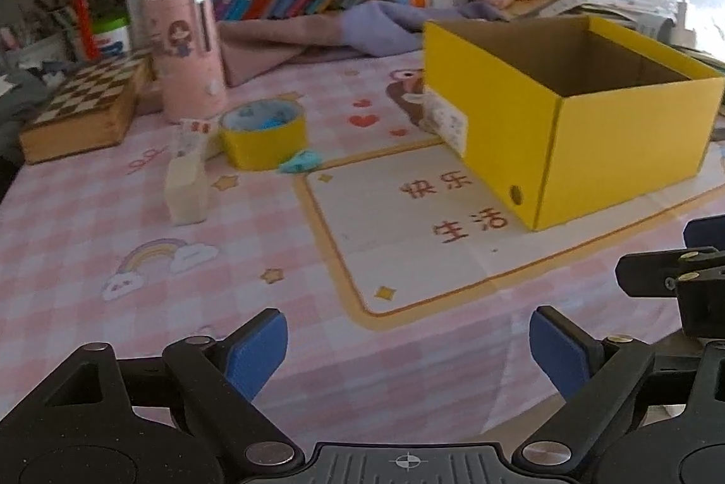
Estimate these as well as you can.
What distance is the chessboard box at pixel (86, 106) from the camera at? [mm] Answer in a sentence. The range from the camera to the chessboard box at pixel (86, 106) is 482 mm.
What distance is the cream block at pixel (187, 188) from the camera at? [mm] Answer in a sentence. The range from the camera to the cream block at pixel (187, 188) is 365 mm.
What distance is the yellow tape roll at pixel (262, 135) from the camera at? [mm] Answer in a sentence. The range from the camera to the yellow tape roll at pixel (262, 135) is 434 mm.
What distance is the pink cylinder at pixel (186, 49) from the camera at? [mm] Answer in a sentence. The range from the camera to the pink cylinder at pixel (186, 49) is 488 mm.
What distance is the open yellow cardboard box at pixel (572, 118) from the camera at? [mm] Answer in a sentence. The range from the camera to the open yellow cardboard box at pixel (572, 118) is 322 mm.
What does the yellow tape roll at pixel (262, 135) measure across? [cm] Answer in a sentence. The true width of the yellow tape roll at pixel (262, 135) is 8.7 cm.
